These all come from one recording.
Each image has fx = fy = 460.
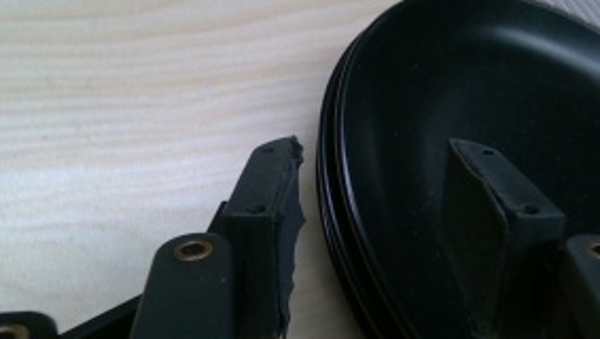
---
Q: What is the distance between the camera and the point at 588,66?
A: It's roughly 23 centimeters from the lens.
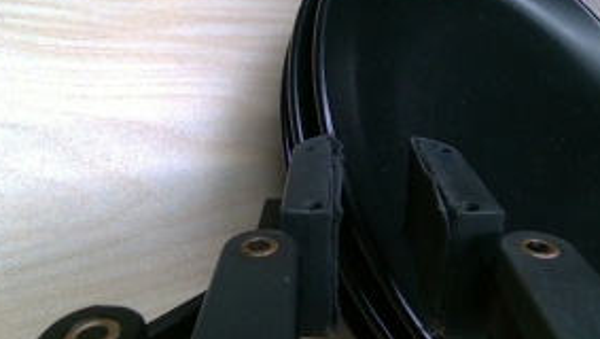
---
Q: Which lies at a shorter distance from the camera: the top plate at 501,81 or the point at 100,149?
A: Should be the point at 100,149.
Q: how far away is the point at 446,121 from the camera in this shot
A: About 18 centimeters.
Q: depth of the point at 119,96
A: It's about 15 centimeters away.
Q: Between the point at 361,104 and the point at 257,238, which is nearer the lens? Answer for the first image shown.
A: Should be the point at 257,238.
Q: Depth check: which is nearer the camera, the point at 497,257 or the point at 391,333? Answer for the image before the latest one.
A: The closer one is the point at 497,257.
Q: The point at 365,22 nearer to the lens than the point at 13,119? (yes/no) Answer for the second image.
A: No.
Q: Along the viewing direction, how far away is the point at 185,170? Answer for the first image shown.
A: About 18 centimeters from the camera.
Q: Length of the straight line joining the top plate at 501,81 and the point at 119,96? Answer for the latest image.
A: roughly 16 centimeters
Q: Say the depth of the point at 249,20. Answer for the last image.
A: Estimated at 18 centimeters.
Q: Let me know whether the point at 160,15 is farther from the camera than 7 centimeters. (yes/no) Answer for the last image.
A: Yes.
